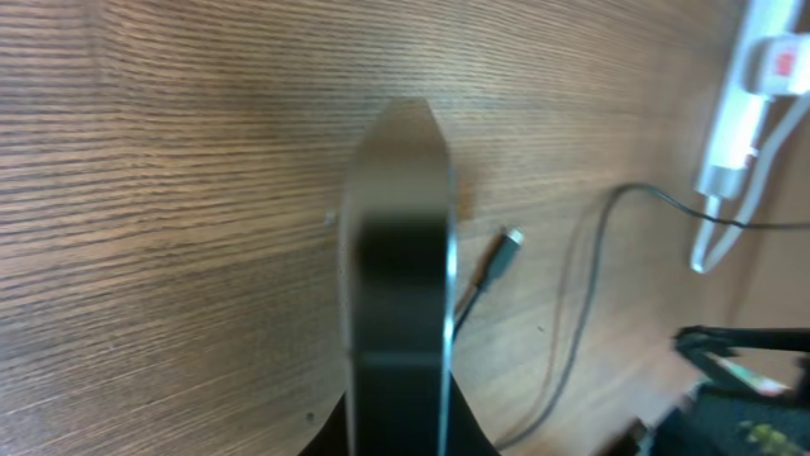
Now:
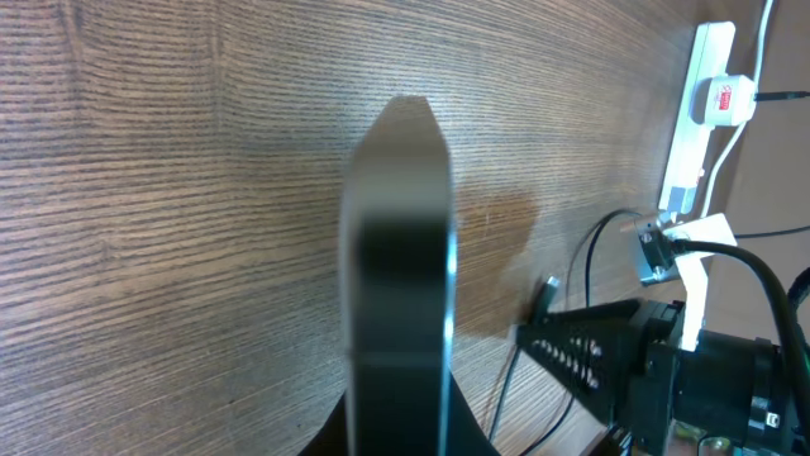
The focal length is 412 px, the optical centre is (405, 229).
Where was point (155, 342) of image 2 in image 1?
[36, 336]
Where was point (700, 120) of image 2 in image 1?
[752, 89]
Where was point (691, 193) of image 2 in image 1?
[738, 174]
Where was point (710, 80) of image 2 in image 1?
[768, 40]
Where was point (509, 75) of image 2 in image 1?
[507, 25]
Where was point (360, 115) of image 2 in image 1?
[303, 69]
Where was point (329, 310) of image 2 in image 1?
[272, 301]
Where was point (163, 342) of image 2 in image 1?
[48, 336]
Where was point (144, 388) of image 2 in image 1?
[27, 388]
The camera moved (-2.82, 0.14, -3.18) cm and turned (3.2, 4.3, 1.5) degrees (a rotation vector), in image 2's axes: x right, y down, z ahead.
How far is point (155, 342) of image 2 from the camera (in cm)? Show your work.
Same point in image 1: (36, 336)
Lens distortion: small
Without the rotation = (36, 336) rotated by (-3.2, -4.3, -1.5) degrees = (-28, 381)
Shift in x = -28 − 155 = -183 px
Pixels from centre = -28 − 405 = -433 px
Depth = (focal length × move right − pixels from centre × move ahead) ÷ shift = (412 × (-2.82) − (-433) × (-3.18)) ÷ (-183) = (-1161.84 − 1376.94) ÷ (-183) = -2538.78 ÷ (-183) = 13.9 cm
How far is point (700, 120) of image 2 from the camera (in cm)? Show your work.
Same point in image 1: (752, 89)
Lens distortion: small
Without the rotation = (752, 89) rotated by (-3.2, -4.3, -1.5) degrees = (694, 113)
Shift in y = 113 − 120 = -7 px, too small to triangulate
Depth ≈ 42.3 cm
